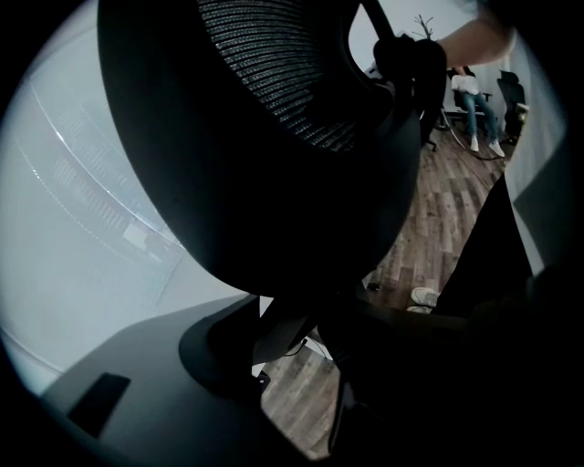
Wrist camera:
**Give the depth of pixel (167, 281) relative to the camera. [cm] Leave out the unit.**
46.9

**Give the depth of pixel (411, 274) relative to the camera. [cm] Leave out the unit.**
80.4

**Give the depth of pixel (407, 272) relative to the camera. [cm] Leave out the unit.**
82.8

